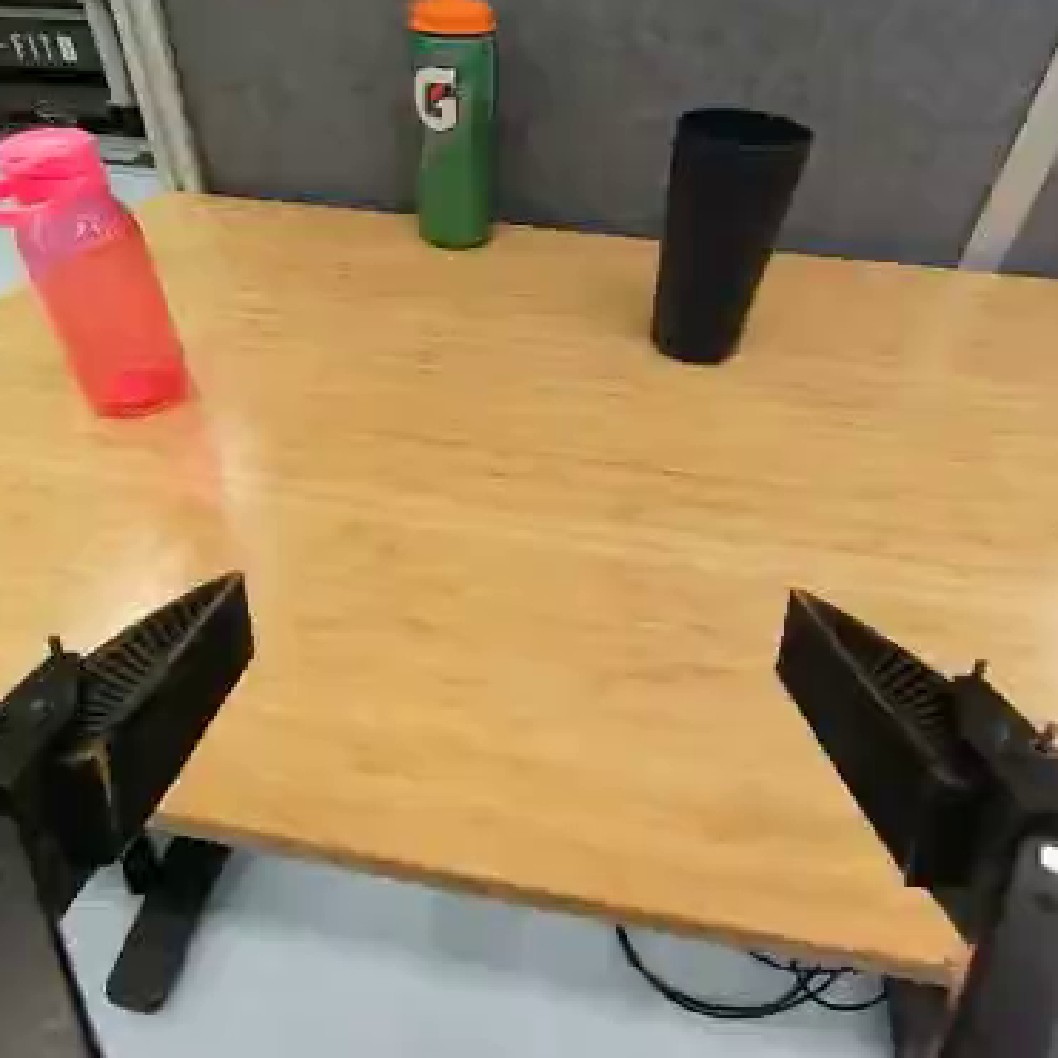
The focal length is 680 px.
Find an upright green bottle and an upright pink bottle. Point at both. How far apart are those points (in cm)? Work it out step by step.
Upright green bottle: pixel (460, 138), depth ~ 60.3 cm
Upright pink bottle: pixel (101, 303), depth ~ 40.3 cm
Offset across the image ~ 27.4 cm
Depth offset = 60.3 - 40.3 = 20.0 cm
Straight-line distance = sqrt(offset across the image**2 + depth offset**2) = sqrt(27.4**2 + 20.0**2) = 33.9 cm
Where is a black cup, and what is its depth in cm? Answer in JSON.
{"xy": [728, 238], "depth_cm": 46.0}
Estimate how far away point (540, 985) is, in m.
0.754
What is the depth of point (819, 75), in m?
0.619
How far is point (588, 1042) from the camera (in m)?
0.716
